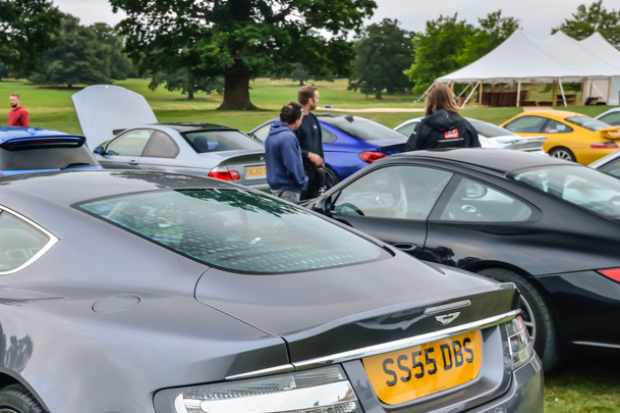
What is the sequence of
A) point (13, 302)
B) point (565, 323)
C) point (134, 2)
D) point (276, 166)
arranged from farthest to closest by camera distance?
point (134, 2)
point (276, 166)
point (565, 323)
point (13, 302)

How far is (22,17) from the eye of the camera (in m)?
46.8

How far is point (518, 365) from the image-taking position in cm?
322

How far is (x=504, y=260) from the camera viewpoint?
549 centimetres

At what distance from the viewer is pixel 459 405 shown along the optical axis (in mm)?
2885

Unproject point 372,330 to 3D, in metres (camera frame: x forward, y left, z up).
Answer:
(2.69, -0.19, -0.38)

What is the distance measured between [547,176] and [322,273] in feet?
10.4

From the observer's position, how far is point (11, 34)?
4653cm

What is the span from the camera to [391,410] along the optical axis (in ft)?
8.82

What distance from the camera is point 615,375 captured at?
569 cm

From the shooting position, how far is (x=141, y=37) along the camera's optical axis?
169ft

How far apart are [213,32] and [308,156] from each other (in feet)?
137

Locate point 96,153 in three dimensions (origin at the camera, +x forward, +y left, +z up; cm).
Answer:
(1458, 358, 89)

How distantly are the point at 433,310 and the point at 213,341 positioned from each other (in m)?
0.75

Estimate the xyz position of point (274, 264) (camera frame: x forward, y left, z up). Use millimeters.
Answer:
(3141, 129, -207)

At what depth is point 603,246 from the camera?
526cm

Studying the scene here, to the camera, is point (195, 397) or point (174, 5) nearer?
point (195, 397)

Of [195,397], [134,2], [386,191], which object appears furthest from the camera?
[134,2]

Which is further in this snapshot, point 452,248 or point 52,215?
point 452,248

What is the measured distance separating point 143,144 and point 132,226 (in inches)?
417

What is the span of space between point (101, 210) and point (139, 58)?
5073cm

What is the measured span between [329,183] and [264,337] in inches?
354

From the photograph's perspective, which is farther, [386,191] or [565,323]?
[386,191]
